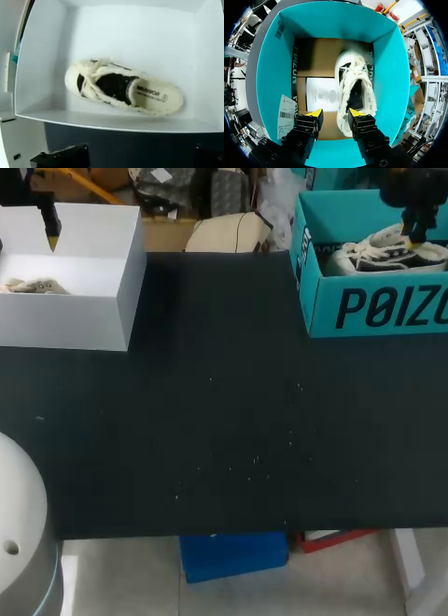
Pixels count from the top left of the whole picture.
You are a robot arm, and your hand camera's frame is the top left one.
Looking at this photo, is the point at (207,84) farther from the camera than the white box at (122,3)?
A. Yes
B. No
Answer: B
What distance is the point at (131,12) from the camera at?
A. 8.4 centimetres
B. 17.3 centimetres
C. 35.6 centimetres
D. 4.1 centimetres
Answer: C
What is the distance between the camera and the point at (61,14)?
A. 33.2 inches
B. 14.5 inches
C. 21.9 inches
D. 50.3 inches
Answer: B
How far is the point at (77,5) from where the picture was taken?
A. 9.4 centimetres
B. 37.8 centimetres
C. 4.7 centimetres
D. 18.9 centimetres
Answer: B
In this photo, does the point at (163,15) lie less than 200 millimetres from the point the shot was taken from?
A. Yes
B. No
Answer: B
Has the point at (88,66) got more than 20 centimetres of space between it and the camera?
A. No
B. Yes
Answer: B
